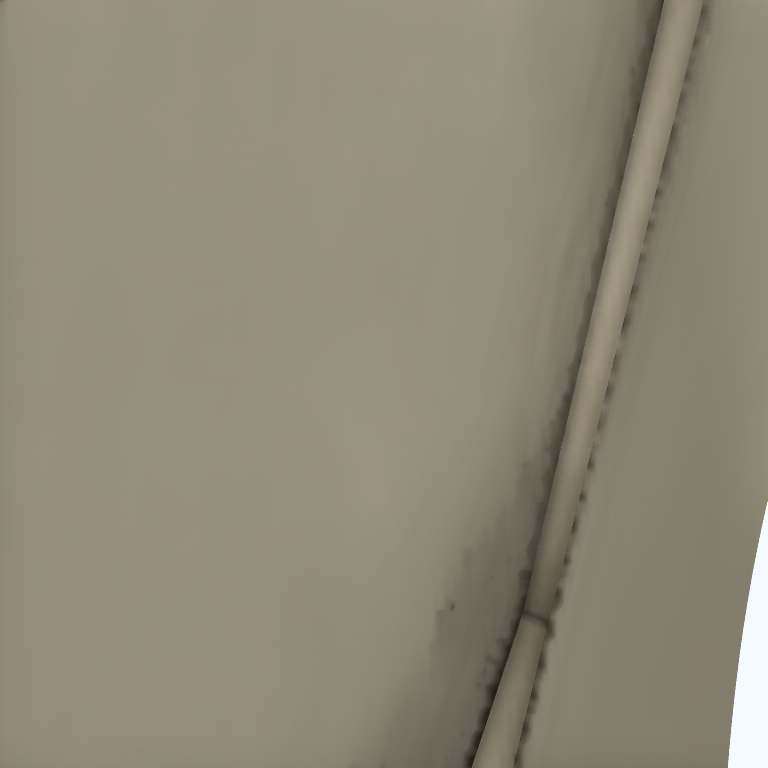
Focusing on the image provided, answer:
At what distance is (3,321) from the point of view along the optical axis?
0.252 feet

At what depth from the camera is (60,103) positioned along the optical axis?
3.04 inches

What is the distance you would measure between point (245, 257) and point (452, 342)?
0.618 feet

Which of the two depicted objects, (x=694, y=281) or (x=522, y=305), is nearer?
(x=694, y=281)

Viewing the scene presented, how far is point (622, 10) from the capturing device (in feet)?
2.040

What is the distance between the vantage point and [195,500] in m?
0.124

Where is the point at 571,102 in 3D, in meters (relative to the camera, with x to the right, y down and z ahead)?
(0.195, -0.292, 0.454)

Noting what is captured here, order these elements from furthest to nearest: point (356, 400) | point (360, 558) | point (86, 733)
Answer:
point (360, 558) > point (356, 400) > point (86, 733)

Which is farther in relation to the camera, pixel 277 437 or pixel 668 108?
pixel 668 108

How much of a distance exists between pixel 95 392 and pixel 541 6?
37.3 cm

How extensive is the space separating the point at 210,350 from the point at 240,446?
0.111ft

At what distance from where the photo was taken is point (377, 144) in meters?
0.165

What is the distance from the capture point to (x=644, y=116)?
4.416ft

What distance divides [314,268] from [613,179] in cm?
121.5

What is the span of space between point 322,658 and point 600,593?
0.666ft

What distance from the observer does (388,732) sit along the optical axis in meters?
0.363

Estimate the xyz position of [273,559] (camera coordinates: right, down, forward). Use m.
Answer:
(-0.041, 0.066, 0.164)

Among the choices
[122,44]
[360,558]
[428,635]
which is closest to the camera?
[122,44]

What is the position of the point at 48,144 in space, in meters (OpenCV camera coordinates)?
(-0.059, -0.042, 0.077)

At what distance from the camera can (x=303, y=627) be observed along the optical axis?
196 millimetres

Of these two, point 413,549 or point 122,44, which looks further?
point 413,549

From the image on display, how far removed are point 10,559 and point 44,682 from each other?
0.034 m

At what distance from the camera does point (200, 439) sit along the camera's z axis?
12.1 centimetres
